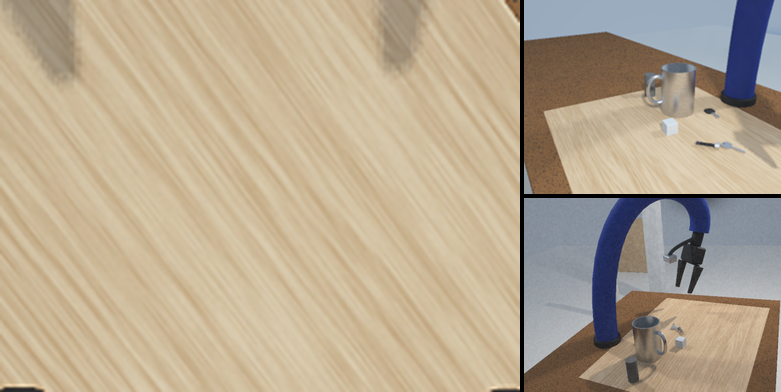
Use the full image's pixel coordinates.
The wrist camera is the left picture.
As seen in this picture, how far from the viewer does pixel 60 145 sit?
199mm

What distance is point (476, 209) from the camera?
0.20 m

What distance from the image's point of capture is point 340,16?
7.79 inches

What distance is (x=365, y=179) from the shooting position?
202mm

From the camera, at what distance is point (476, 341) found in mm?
206

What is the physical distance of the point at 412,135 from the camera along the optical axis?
0.20 meters
